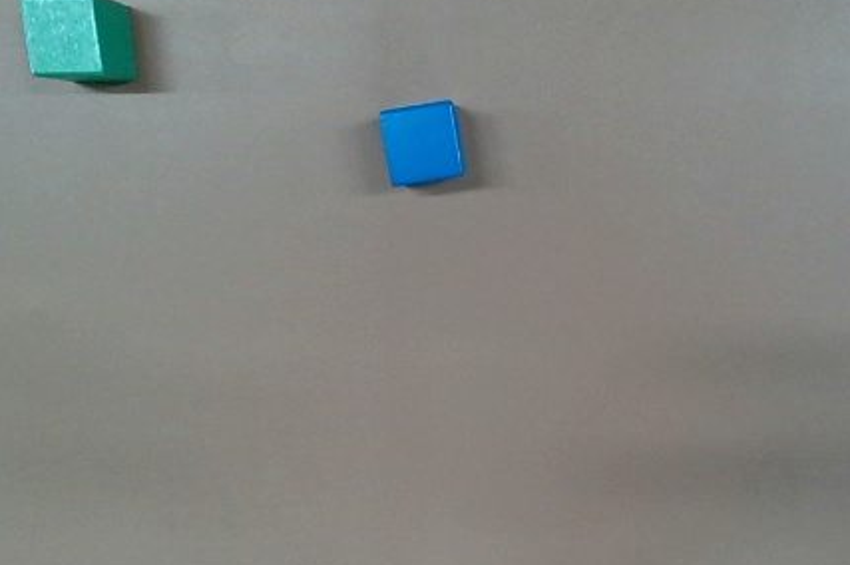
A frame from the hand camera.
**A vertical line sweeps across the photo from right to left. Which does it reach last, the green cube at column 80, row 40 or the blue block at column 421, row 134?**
the green cube

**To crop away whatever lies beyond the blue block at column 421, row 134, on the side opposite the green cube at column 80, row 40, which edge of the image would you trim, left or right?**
right

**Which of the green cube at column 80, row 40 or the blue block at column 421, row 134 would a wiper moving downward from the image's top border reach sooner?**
the green cube

